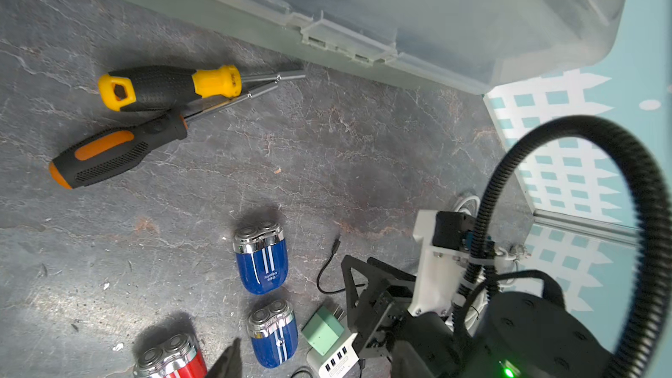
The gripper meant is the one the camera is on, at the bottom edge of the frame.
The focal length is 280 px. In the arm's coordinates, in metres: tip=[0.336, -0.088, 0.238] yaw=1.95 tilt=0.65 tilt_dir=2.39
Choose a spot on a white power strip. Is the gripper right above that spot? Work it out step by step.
White power strip: at (330, 365)
Where the gripper would land: (184, 219)
Error right in the image ≈ 0.161 m
Error up in the image ≈ -0.210 m
Image right, in the arm's axes = (cos(yaw), sin(yaw)) = (cos(1.95), sin(1.95)) = (-0.370, 0.929)
Image up, in the arm's axes = (-sin(yaw), cos(yaw)) = (-0.929, -0.370)
Move = error right × image right + error up × image up = 0.161 × (-0.370, 0.929) + (-0.210) × (-0.929, -0.370) = (0.136, 0.227) m
Goal = tip + move = (0.336, -0.088) + (0.136, 0.227) = (0.472, 0.139) m
Length of the move = √(0.136² + 0.227²) = 0.265 m
Lined up (within 0.02 m)? 0.265 ≥ 0.02, so no
